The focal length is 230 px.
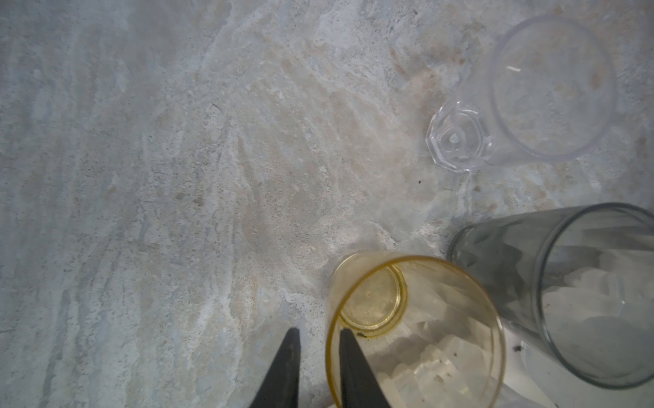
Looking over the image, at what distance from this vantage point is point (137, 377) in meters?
0.158

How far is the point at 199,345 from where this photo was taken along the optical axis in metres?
0.161

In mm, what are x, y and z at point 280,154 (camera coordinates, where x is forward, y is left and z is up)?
(169, 30, 37)

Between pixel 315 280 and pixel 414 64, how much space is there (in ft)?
0.562

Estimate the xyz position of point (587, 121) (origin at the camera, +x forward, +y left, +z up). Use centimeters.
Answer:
(18.5, -21.5, 6.6)

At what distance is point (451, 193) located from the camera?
17.6 centimetres

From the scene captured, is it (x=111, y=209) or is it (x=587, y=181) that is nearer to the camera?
(x=111, y=209)

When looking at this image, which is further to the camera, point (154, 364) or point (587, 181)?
point (587, 181)

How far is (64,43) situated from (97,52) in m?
0.023

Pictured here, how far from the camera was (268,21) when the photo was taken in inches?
6.75

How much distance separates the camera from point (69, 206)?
0.521ft

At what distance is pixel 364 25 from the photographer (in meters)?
0.176

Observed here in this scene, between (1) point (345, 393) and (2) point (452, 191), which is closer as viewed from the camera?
(1) point (345, 393)

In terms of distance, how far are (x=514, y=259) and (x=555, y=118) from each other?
0.498 ft

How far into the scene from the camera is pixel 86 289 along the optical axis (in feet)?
0.517

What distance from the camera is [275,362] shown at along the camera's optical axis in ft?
0.244

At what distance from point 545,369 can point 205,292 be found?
0.257 meters

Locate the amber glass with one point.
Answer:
(414, 332)
